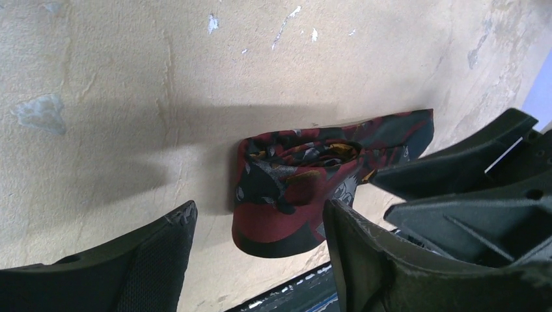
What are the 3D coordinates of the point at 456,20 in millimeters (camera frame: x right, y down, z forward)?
(180, -141, 281)

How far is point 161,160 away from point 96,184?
3.2 centimetres

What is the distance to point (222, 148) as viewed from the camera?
0.173 metres

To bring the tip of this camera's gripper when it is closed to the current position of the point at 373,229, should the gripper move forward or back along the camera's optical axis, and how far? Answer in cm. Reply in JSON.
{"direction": "back", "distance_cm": 4.5}

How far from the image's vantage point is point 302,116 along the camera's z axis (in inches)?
8.00

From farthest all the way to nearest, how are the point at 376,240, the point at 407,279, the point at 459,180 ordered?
the point at 459,180
the point at 376,240
the point at 407,279

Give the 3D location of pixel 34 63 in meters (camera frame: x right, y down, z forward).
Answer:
(-0.094, -0.037, 0.106)

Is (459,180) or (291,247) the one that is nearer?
(291,247)

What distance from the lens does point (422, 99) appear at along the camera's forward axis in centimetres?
30.3

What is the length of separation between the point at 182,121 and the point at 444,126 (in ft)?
1.141

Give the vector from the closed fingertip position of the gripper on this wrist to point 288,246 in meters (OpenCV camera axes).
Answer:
(0.013, 0.026, 0.014)

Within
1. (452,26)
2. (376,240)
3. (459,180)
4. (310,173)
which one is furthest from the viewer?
(452,26)

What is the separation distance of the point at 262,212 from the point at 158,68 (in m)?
0.089

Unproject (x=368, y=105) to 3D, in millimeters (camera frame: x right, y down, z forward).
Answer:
(78, -47, 248)

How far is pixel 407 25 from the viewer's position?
235 mm

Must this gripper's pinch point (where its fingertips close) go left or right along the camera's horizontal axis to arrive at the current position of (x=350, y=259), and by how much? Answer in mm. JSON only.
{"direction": "right", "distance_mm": 36}

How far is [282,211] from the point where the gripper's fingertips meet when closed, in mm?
10

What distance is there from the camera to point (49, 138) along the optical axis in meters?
0.118

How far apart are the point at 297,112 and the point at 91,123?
123 millimetres

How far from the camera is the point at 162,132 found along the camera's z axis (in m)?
0.147

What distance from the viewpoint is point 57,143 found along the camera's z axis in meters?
0.121

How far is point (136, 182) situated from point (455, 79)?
1.180ft

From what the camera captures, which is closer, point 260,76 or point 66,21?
point 66,21

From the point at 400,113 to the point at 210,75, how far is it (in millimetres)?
208

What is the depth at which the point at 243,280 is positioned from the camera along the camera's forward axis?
0.791 ft

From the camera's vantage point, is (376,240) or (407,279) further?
(376,240)

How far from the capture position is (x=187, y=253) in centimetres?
13.3
